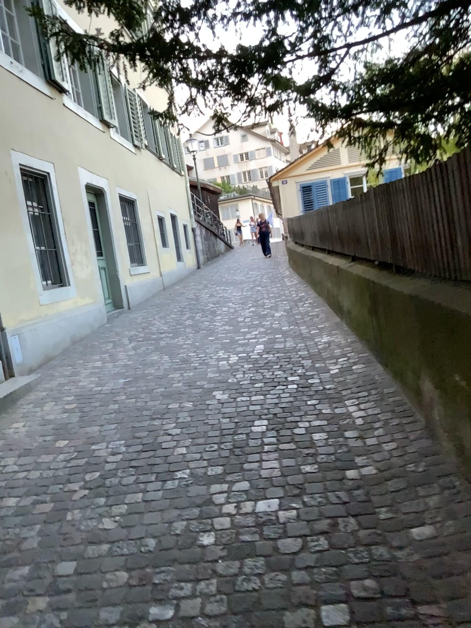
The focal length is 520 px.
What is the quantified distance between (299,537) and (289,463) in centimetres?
66

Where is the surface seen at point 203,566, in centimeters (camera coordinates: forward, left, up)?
(206, 12, -102)

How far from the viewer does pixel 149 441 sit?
3.34 m

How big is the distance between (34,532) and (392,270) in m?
2.82

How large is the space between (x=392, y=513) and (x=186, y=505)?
960 millimetres

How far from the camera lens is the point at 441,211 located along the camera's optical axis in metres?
2.67

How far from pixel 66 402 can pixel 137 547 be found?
7.53 feet

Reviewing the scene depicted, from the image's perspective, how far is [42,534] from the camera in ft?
7.91

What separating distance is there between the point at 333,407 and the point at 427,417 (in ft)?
2.51

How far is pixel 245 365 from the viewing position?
482 centimetres

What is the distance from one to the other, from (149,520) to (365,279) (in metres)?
2.64

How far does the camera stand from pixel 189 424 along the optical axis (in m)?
3.56

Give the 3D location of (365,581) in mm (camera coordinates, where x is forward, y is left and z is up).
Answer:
(1877, -470, -984)

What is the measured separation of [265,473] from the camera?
276 centimetres

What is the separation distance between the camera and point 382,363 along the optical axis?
4074 millimetres

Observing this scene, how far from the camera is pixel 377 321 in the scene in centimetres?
405

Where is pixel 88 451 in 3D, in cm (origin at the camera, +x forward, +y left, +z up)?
(329, 92, -91)

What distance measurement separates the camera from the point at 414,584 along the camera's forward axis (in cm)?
184
